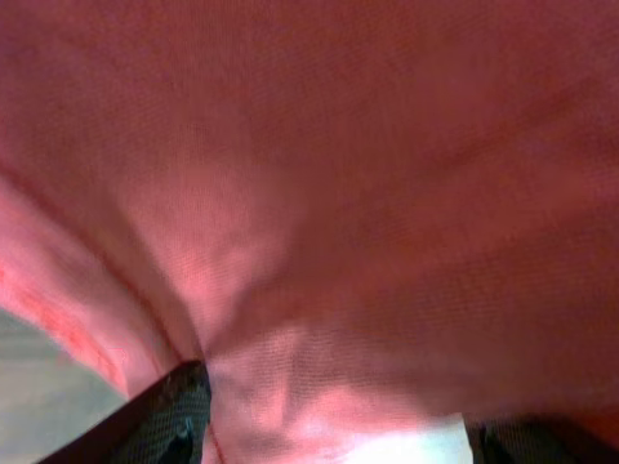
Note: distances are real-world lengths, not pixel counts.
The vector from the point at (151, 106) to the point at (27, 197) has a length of forty-one millimetres.
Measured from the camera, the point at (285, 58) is ninety millimetres away.
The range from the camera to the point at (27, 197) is one hundred nine millimetres.
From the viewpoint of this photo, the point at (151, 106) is one hundred millimetres away.
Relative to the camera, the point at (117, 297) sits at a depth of one hundred twenty millimetres.
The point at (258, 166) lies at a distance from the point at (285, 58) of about twenty-five millimetres.
